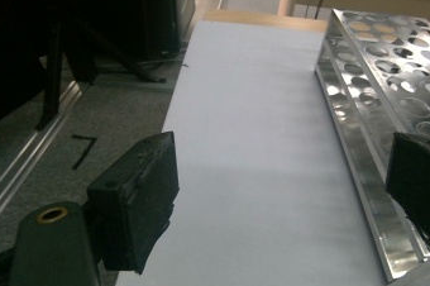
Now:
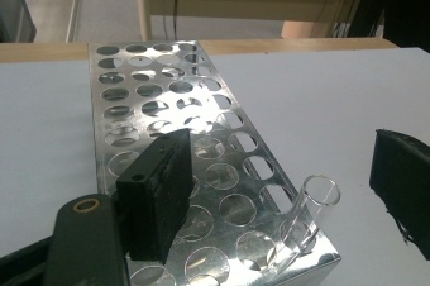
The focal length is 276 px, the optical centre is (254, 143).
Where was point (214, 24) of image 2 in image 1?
hidden
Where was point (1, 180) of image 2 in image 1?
[253, 109]
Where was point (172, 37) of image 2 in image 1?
hidden
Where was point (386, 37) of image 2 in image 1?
out of view
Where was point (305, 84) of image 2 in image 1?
out of view
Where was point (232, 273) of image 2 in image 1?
out of view
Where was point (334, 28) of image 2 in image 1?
out of view
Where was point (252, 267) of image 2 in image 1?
out of view
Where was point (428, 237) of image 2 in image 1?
on the gripper
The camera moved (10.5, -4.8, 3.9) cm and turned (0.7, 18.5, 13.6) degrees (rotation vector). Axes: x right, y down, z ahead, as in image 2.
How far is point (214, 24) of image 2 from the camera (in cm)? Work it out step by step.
Match in image 1: hidden, so can't triangulate
Depth ≈ 233.0 cm
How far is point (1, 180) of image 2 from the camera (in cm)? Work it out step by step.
Match in image 1: (253, 109)
Lens distortion: small
Corrected for the turn = (253, 109) rotated by (-0.7, -18.5, -13.6) degrees = (153, 123)
Disparity in x = 153 − 1 = 152 px
Pixels from centre = 153 − 254 = -101 px
Depth = (focal length × move right − pixels from centre × move ahead) / disparity = (276 × 10.5 − (-101) × 3.9) / 152 = (2898 − (-393.9)) / 152 = 3291.9 / 152 = 21.7 cm
